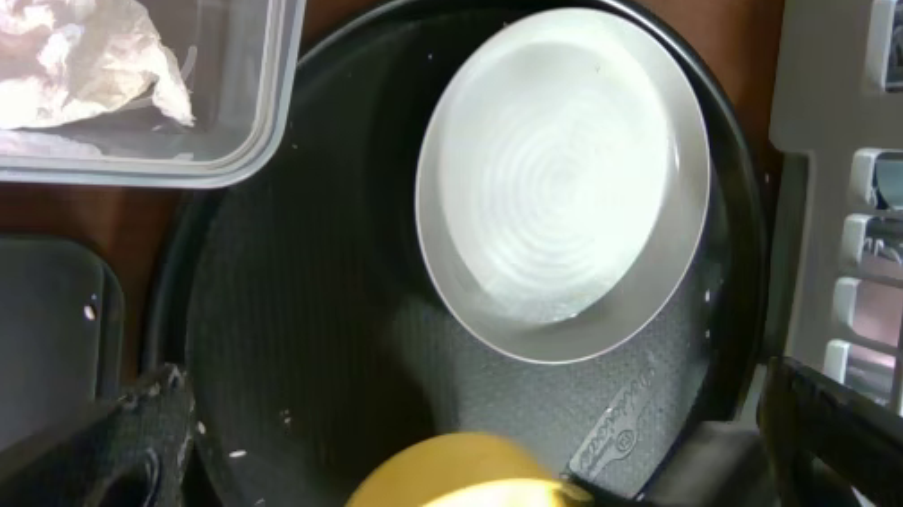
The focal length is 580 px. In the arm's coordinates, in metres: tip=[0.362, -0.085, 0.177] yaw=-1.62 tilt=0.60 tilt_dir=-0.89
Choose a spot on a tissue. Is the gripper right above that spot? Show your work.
Tissue: at (40, 52)
Going straight down, the gripper lands at: (287, 233)
Gap right in the image ≈ -0.078 m
Gap up in the image ≈ 0.066 m
Image right, in the arm's axes = (cos(yaw), sin(yaw)) = (cos(-1.62), sin(-1.62)) = (-0.049, -0.999)
Image up, in the arm's axes = (-sin(yaw), cos(yaw)) = (0.999, -0.049)
Move = gap right · image right + gap up · image up = -0.078 · (-0.049, -0.999) + 0.066 · (0.999, -0.049) = (0.070, 0.075) m
New position = tip + move = (0.362, -0.085) + (0.070, 0.075) = (0.432, -0.010) m
Distance to move = √(0.070² + 0.075²) = 0.103 m
Lined up (within 0.02 m)? 0.103 ≥ 0.02, so no
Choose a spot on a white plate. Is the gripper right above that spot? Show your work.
White plate: at (565, 167)
Going straight down, the gripper lands at: (287, 233)
Gap right in the image ≈ 0.152 m
Gap up in the image ≈ 0.029 m
Image right, in the arm's axes = (cos(yaw), sin(yaw)) = (cos(-1.62), sin(-1.62)) = (-0.049, -0.999)
Image up, in the arm's axes = (-sin(yaw), cos(yaw)) = (0.999, -0.049)
Move = gap right · image right + gap up · image up = 0.152 · (-0.049, -0.999) + 0.029 · (0.999, -0.049) = (0.022, -0.153) m
New position = tip + move = (0.362, -0.085) + (0.022, -0.153) = (0.384, -0.238) m
Distance to move = √(0.022² + (-0.153)²) = 0.155 m
Lined up (within 0.02 m)? 0.155 ≥ 0.02, so no
